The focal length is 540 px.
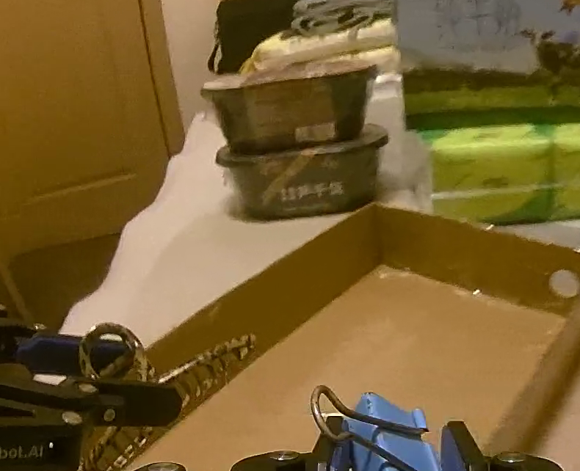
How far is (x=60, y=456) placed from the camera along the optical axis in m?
0.146

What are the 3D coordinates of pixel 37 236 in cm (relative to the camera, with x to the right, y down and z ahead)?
(-100.2, -2.0, 200.4)

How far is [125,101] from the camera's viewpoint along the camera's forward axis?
1787mm

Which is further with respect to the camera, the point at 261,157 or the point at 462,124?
the point at 261,157

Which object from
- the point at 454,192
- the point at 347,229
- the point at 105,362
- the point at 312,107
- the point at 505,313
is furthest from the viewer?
the point at 312,107

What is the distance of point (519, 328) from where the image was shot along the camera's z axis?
39.4 cm

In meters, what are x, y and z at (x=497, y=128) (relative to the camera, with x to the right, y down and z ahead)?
(0.222, -0.121, 0.564)

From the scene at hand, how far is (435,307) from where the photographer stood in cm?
43.8

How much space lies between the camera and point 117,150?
6.114 ft

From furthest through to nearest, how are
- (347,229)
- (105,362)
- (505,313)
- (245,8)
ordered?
(245,8) → (347,229) → (505,313) → (105,362)

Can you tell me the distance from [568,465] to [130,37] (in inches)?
69.88

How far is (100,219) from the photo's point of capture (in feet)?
6.470

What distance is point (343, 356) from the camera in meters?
0.401

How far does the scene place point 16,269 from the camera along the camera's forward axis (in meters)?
1.972

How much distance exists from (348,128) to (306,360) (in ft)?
1.045

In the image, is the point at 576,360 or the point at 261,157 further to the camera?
the point at 261,157

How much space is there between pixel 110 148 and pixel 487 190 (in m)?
1.589

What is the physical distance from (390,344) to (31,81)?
5.876ft

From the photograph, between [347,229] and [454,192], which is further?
[454,192]

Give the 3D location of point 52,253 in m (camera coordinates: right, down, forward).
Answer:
(-0.942, 0.047, 2.025)

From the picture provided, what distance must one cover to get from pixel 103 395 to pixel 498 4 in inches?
20.81

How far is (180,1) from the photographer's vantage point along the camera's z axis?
5.376ft

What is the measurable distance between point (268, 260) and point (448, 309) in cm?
20.7
